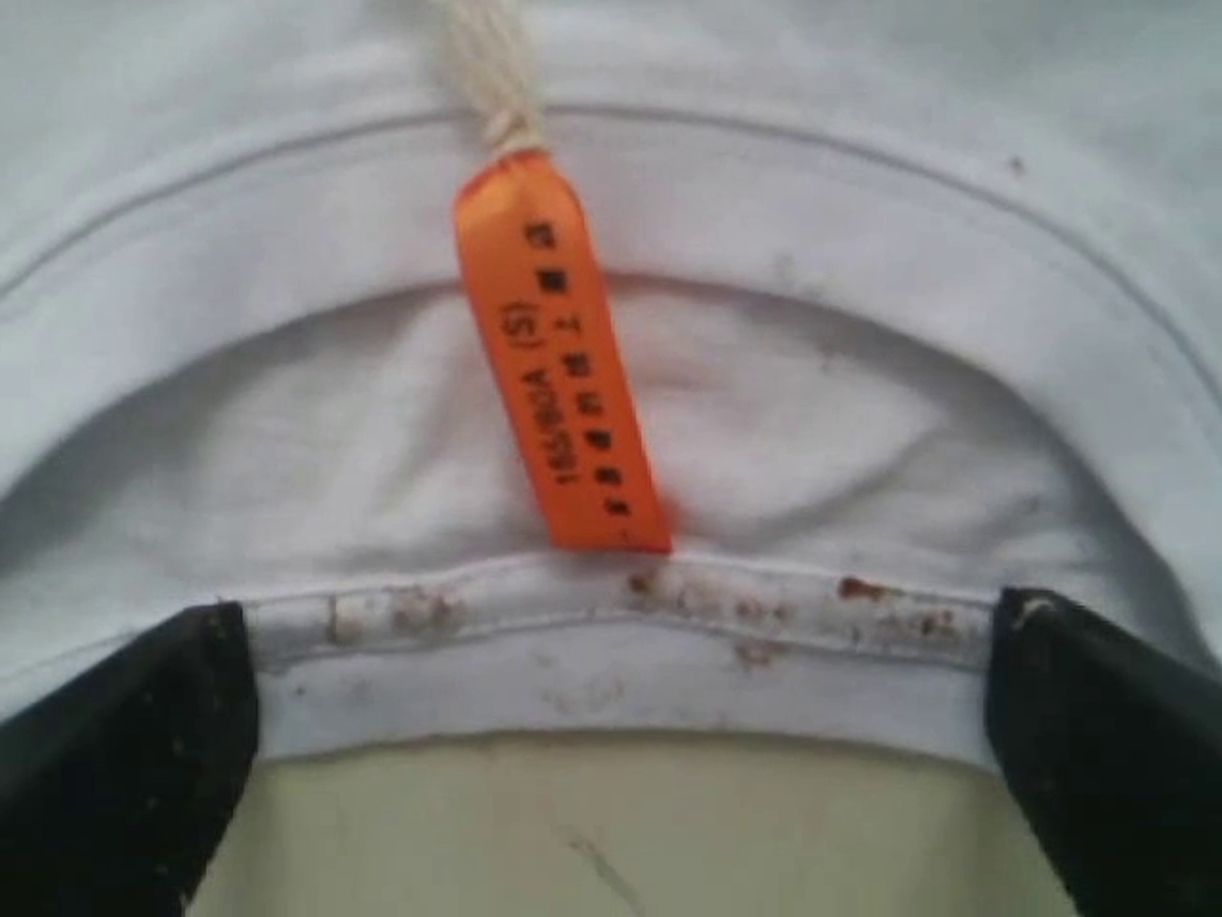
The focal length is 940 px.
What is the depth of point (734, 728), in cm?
12.7
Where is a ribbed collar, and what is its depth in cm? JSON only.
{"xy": [632, 652], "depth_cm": 12.1}
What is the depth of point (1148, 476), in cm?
11.3
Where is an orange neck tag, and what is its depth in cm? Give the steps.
Pixel: (560, 352)
Endpoints: (497, 380), (616, 344)
Apparent size = √((616 - 497)² + (380 - 344)²) = 124 px
Physical size ≈ 1.3 cm
Depth = focal length · physical size / apparent size = 940 · 1.3 / 124 = 9.9 cm
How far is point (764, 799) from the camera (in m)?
0.13
